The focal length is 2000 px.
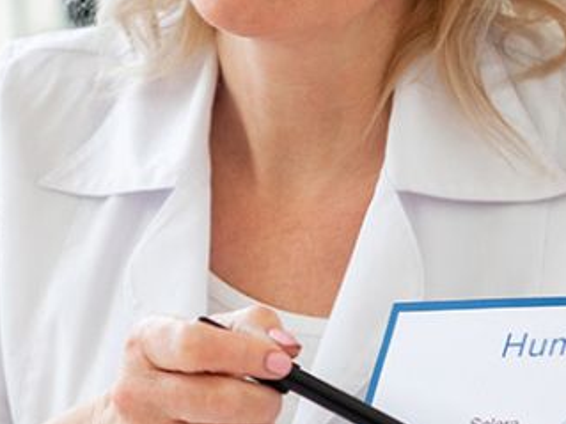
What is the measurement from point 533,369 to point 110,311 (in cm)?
41

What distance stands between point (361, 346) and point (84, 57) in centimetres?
37

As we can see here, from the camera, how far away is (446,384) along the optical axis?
1.18 m

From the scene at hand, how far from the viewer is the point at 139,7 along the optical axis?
1579 mm

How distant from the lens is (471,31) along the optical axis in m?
1.50

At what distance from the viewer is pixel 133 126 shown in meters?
1.53

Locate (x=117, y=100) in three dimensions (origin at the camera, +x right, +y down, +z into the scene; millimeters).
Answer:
(-129, -87, 1560)

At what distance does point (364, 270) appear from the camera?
139 centimetres

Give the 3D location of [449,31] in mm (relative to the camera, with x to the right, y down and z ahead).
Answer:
(123, -134, 1497)

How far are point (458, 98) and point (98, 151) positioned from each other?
0.91 feet

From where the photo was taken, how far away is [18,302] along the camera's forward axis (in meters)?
1.48

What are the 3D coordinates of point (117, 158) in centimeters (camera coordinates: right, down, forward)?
(-12, -4, 151)

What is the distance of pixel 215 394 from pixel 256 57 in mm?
389

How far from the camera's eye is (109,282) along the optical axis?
148 centimetres

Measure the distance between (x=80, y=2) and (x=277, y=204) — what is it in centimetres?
38

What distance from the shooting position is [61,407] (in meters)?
1.46

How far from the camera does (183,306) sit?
1431 millimetres
